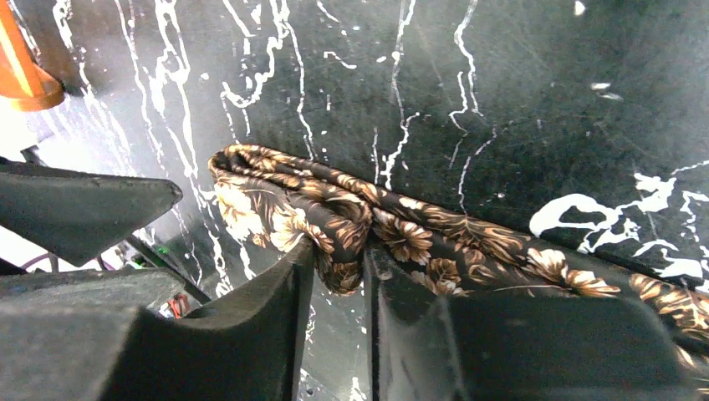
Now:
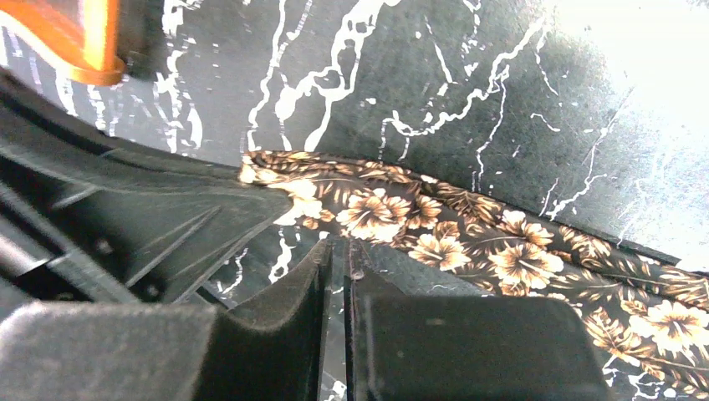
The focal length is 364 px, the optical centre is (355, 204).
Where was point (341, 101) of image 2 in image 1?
[187, 82]
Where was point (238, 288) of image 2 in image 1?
[203, 280]
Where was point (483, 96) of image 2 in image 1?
[279, 44]
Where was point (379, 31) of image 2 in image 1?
out of view
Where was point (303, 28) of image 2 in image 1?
[135, 13]
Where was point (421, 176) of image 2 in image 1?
[263, 150]
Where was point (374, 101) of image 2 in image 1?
[207, 76]
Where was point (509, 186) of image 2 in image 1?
[338, 147]
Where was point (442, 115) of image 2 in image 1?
[257, 77]
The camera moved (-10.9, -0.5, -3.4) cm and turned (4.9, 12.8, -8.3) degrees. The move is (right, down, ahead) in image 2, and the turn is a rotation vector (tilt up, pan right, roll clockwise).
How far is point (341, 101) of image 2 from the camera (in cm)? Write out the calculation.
Same point in image 1: (187, 82)
Lens distortion: small
Corrected for the turn = (187, 82) rotated by (-4.9, -12.8, 8.3) degrees = (103, 70)
Parallax in x = 103 - 341 = -238 px
Pixels from centre = 103 - 355 = -252 px
Depth = (focal length × move right - pixels from centre × move ahead) / parallax = (364 × (-10.9) - (-252) × (-3.4)) / (-238) = (-3967.6 - 856.8) / (-238) = -4824.4 / (-238) = 20.3 cm
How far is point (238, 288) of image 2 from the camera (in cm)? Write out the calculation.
Same point in image 1: (203, 280)
Lens distortion: small
Corrected for the turn = (203, 280) rotated by (-4.9, -12.8, 8.3) degrees = (77, 293)
Parallax in x = 77 - 238 = -161 px
Pixels from centre = 77 - 355 = -278 px
Depth = (focal length × move right - pixels from centre × move ahead) / parallax = (364 × (-10.9) - (-278) × (-3.4)) / (-161) = (-3967.6 - 945.2) / (-161) = -4912.8 / (-161) = 30.5 cm
